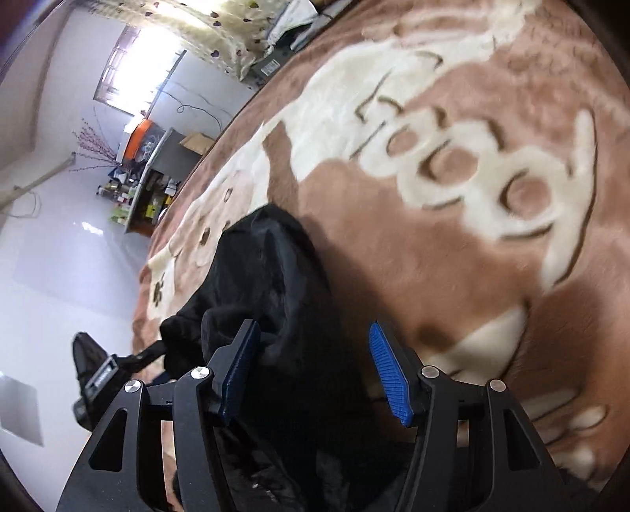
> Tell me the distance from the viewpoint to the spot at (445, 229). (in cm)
Around 16.0 cm.
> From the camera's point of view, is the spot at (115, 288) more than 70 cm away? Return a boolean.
True
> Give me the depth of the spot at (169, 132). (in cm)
Around 130.6 cm.
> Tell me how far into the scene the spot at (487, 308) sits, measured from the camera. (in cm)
Around 12.5 cm.
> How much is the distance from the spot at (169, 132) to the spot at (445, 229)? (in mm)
Around 1840 mm.
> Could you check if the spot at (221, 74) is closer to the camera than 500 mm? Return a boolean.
False
